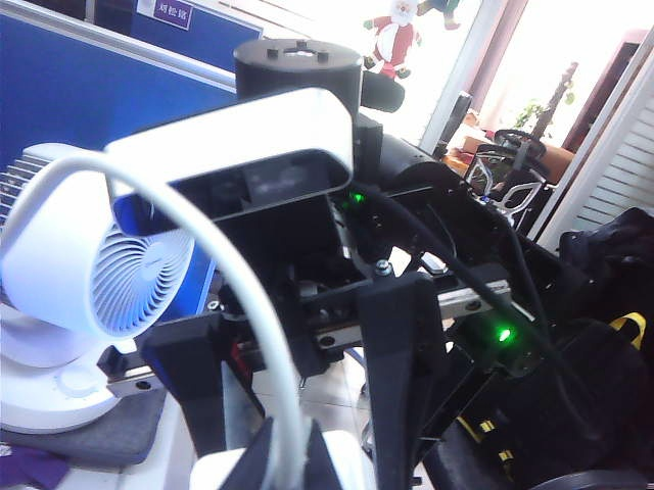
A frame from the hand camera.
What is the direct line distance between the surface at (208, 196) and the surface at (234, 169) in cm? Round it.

1 centimeter

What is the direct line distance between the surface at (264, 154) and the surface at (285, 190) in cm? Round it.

1 centimeter

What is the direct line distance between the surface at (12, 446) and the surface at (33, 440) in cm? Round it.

2 centimeters

